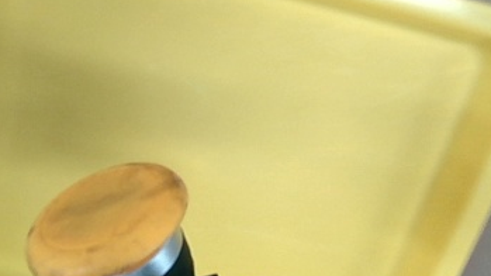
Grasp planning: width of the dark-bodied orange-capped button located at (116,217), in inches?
1.4 inches.
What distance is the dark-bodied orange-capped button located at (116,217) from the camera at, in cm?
11.9 centimetres.
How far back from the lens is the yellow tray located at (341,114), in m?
0.316 metres.
